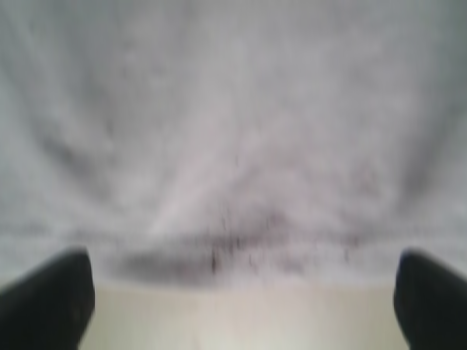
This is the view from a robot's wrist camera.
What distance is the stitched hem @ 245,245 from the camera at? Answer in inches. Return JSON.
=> {"answer_in": 5.6}
